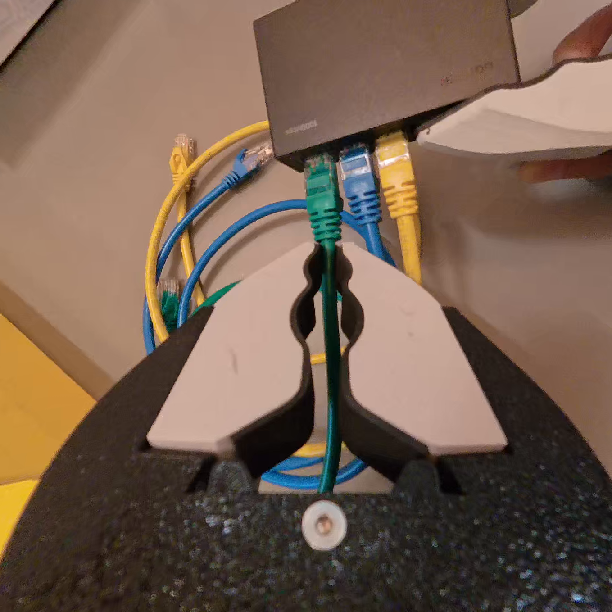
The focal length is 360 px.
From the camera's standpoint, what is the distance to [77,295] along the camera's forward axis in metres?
0.28

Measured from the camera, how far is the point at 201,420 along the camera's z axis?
7.0 centimetres

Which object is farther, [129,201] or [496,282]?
[129,201]

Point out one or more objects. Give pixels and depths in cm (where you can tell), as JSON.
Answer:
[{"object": "yellow plug", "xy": [395, 172], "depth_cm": 12.1}, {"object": "green cord", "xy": [332, 350]}, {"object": "black switch", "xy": [386, 50], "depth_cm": 11.0}, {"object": "blue plug", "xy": [358, 177], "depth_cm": 12.7}]

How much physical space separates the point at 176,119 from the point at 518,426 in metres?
0.29

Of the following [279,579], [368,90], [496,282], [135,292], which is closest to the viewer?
[279,579]

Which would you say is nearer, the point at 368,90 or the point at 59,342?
the point at 368,90

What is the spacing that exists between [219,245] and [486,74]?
0.18 m

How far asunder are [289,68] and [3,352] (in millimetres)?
256

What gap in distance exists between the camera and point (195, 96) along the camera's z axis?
10.20 inches

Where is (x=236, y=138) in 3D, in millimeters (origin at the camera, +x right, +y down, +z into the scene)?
(-45, -113, 236)

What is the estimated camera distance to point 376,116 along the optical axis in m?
0.11

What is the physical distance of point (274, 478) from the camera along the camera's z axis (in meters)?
0.23

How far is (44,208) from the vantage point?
0.29 metres

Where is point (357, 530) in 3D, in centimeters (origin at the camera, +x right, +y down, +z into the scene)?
(0.7, 3.0, 5.1)

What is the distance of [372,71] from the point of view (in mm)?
112

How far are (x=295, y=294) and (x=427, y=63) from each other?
0.272 ft

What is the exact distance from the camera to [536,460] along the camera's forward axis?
0.06 meters
